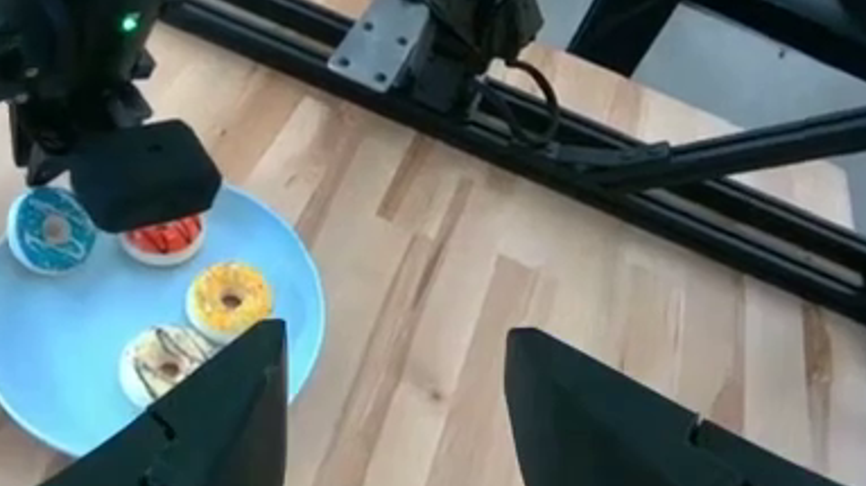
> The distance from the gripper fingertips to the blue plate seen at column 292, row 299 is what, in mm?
approx 322 mm
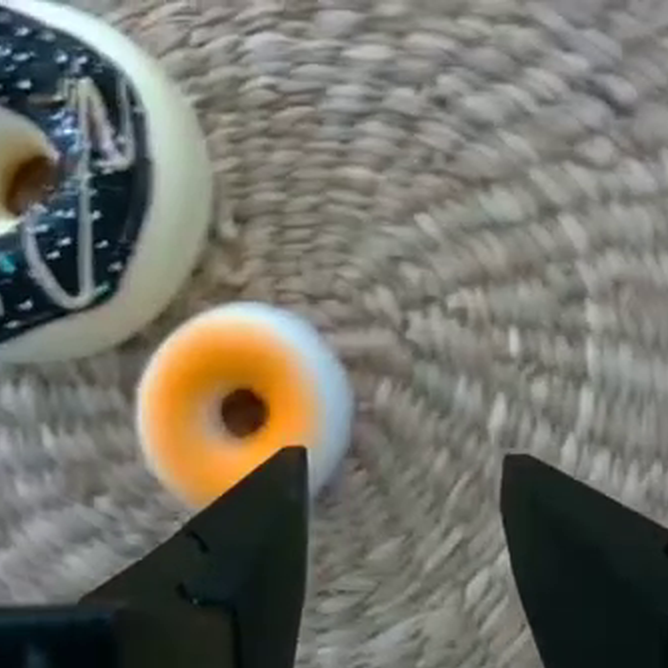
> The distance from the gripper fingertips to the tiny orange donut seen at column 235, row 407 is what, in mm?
approx 59 mm
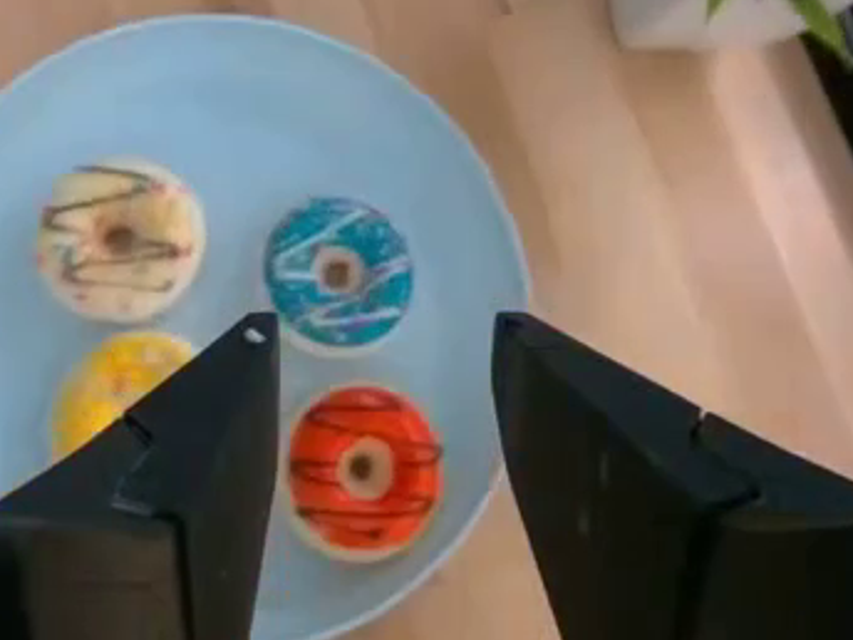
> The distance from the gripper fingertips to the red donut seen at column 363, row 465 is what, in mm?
approx 132 mm
